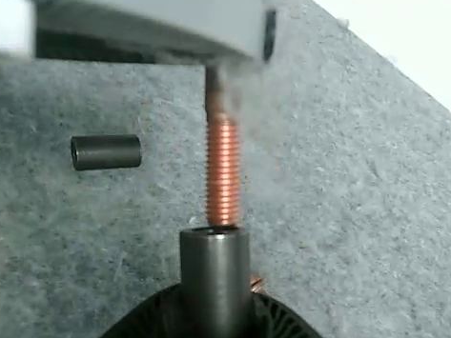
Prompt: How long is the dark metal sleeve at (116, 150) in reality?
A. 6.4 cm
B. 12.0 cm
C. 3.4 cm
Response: C

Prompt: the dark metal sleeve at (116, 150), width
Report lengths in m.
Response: 0.017 m

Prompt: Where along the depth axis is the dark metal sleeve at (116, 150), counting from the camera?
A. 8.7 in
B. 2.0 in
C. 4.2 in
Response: A

